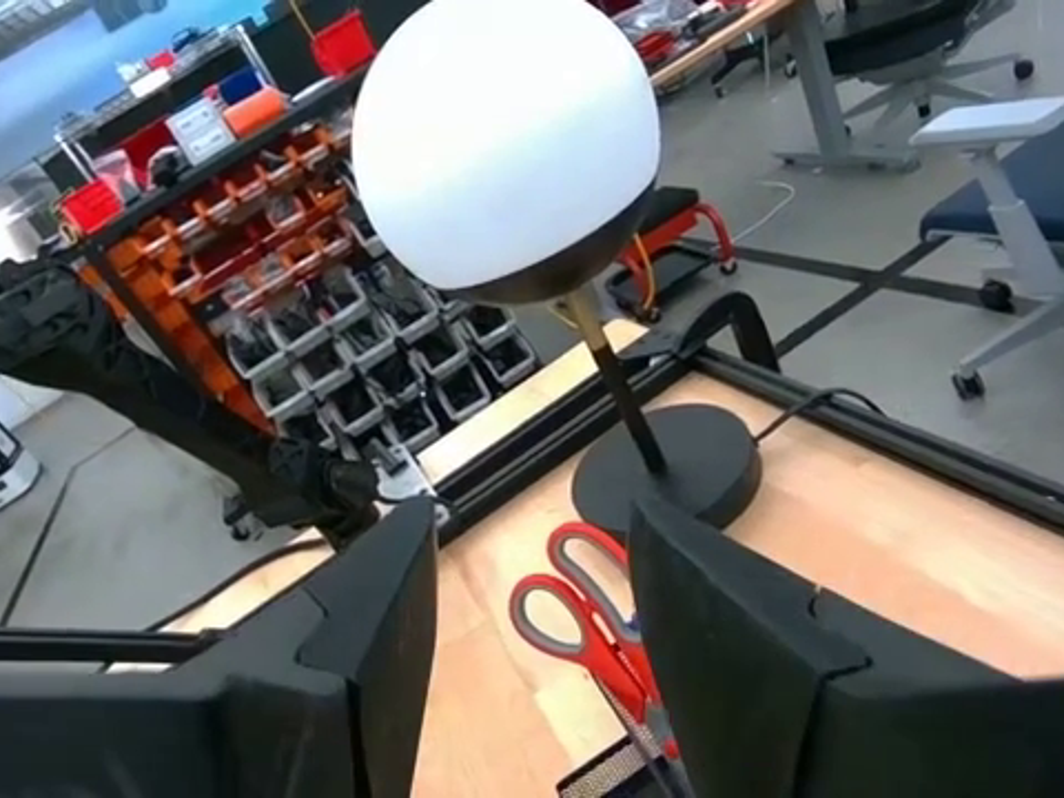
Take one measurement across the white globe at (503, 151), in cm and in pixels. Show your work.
Actual size ~ 18.6 cm
Opposite edges: (353, 151), (659, 151)
Apparent size = 659 - 353 = 306 px
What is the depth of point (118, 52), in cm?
461.6
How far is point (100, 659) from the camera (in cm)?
61.1
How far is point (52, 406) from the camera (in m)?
5.599
